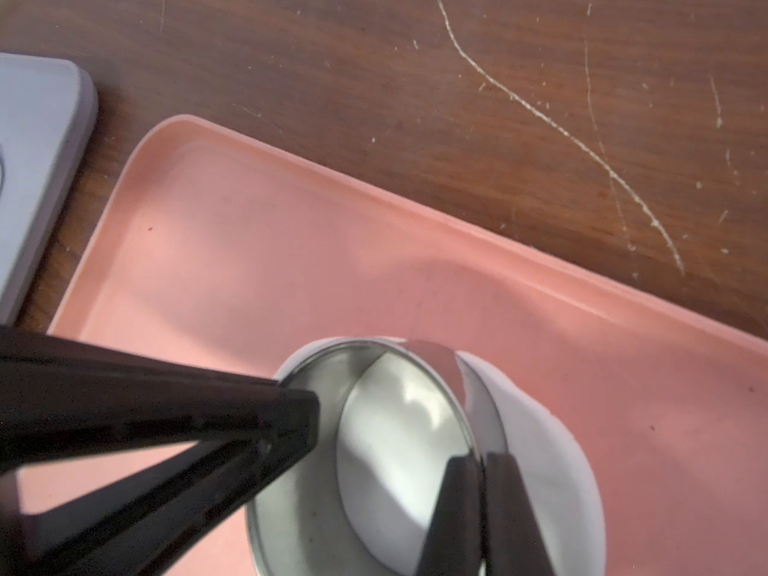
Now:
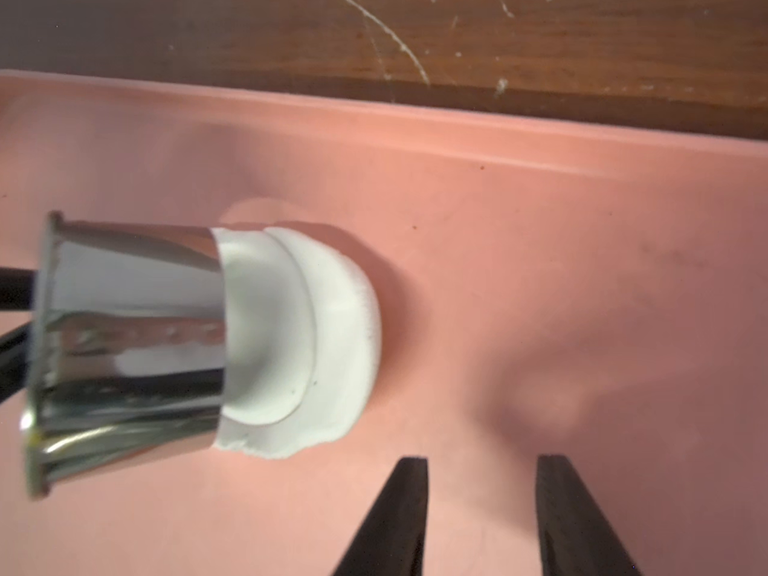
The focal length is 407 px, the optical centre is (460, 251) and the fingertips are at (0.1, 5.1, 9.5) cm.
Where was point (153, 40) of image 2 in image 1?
[354, 127]
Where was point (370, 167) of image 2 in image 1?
[602, 341]
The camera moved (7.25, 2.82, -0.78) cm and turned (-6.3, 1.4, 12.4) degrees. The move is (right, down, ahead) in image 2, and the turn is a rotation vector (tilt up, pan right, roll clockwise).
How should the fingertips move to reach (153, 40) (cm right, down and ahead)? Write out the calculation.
Match in image 1: (354, 127)
Lens distortion: small
With the camera's turn undone = (354, 127) rotated by (6.3, -1.4, -12.4) degrees = (309, 104)
Shift in x = 309 − 153 = 156 px
Pixels from centre = 309 − 460 = -151 px
Depth = (focal length × move right − pixels from centre × move ahead) / shift = (407 × 7.25 − (-151) × (-0.78)) / 156 = (2950.75 − 117.78) / 156 = 2832.97 / 156 = 18.2 cm
Right of the camera ≈ -13.8 cm
Down from the camera ≈ -8.8 cm
Offset = (right, down, depth) − fingertips = (-13.8, -8.8, 18.2) − (0.1, 5.1, 9.5) = (-13.9, -13.9, 8.7) cm
Between the fingers? no
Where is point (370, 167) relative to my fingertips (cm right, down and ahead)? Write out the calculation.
Match in image 1: (602, 341)
Lens distortion: small
With the camera's turn undone = (602, 341) rotated by (6.3, -1.4, -12.4) degrees = (600, 264)
Shift in x = 600 − 370 = 230 px
Pixels from centre = 600 − 460 = 140 px
Depth = (focal length × move right − pixels from centre × move ahead) / shift = (407 × 7.25 − 140 × (-0.78)) / 230 = (2950.75 − (-109.2)) / 230 = 3059.95 / 230 = 13.3 cm
Right of the camera ≈ -2.9 cm
Down from the camera ≈ -2.6 cm
Offset = (right, down, depth) − fingertips = (-2.9, -2.6, 13.3) − (0.1, 5.1, 9.5) = (-3.0, -7.7, 3.8) cm
Between the fingers? no
